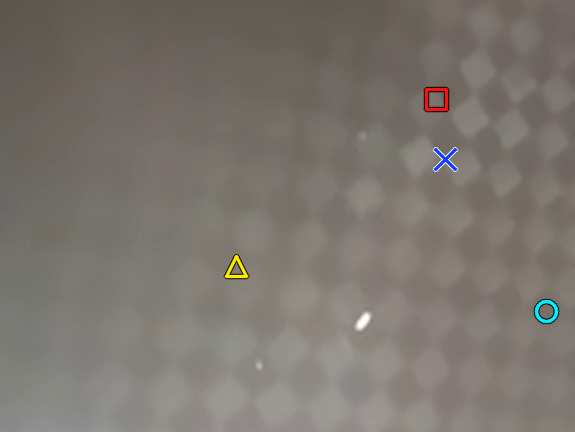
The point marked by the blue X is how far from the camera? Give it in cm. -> 33.1 cm.
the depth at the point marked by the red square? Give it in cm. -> 33.0 cm.
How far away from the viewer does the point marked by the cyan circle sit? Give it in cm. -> 34.4 cm.
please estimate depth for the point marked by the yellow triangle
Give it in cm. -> 30.4 cm.
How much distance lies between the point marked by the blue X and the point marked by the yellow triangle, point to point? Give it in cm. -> 8.3 cm.
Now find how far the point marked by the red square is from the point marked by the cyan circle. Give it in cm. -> 8.7 cm.
